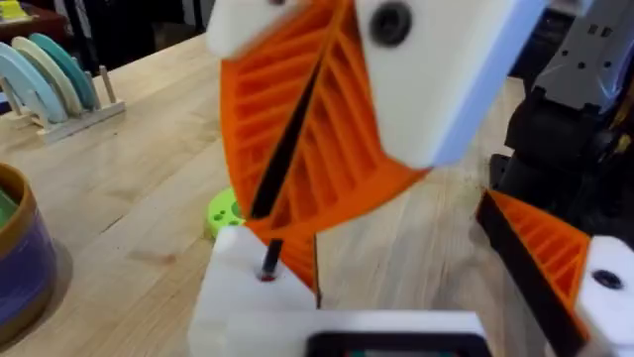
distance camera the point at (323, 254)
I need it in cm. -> About 36.9 centimeters from the camera.
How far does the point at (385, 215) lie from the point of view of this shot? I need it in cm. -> Approximately 42.2 centimeters.
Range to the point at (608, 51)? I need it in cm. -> Roughly 31.2 centimeters.
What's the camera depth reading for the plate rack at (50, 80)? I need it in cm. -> Depth: 46.8 centimeters.
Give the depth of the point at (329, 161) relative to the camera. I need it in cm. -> It's roughly 12.5 centimeters from the lens.
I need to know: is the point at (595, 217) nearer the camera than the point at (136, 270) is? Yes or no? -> No
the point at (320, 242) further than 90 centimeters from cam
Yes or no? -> No
